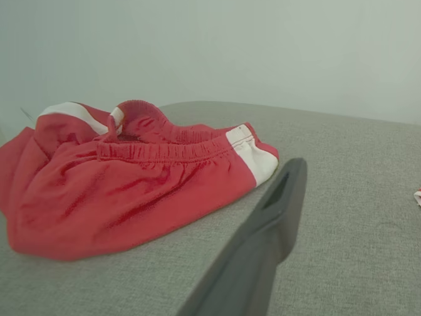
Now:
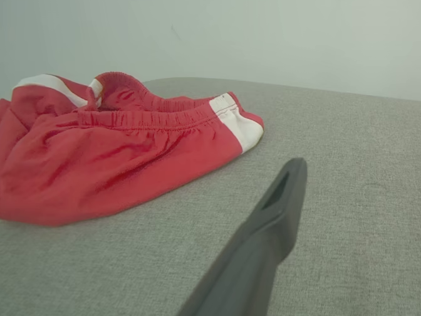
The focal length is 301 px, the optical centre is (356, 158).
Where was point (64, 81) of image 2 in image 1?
[87, 108]
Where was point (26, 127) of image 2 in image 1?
[48, 156]
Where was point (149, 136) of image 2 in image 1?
[165, 169]
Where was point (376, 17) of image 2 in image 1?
[394, 42]
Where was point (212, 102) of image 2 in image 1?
[228, 134]
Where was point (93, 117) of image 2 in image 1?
[111, 149]
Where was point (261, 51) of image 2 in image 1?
[280, 74]
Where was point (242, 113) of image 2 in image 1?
[257, 145]
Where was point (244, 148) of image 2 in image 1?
[258, 182]
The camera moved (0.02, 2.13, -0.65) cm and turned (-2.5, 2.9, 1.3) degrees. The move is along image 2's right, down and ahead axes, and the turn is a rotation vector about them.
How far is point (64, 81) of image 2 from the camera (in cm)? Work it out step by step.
Match in image 1: (87, 108)
Lens distortion: too large to triangulate
Estimated depth: about 30.6 cm
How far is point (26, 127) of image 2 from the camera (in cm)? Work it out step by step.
Match in image 1: (48, 156)
Lens distortion: too large to triangulate
Estimated depth: about 25.6 cm
